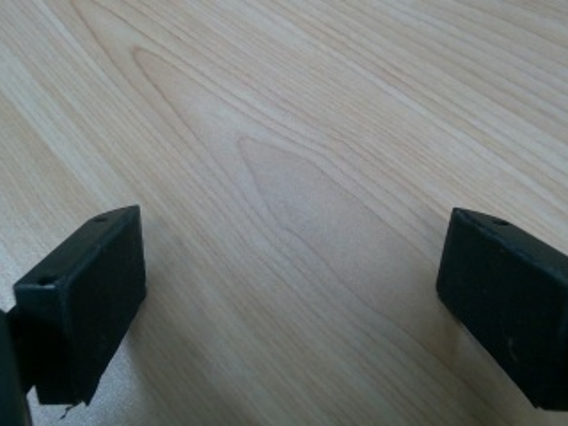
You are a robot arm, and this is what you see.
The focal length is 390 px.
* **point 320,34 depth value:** 151 mm
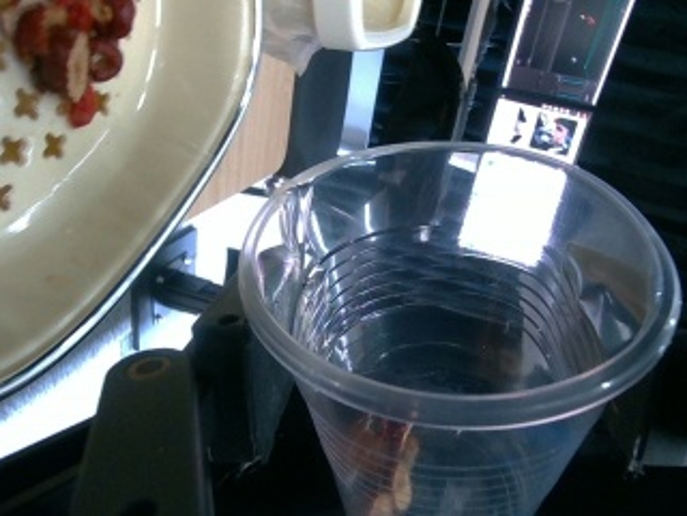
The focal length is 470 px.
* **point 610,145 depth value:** 2105 mm
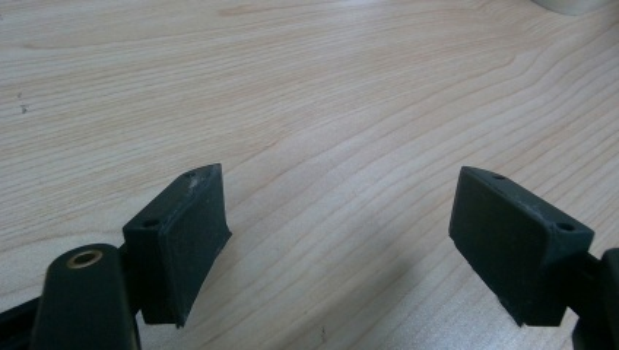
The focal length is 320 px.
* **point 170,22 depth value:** 165 mm
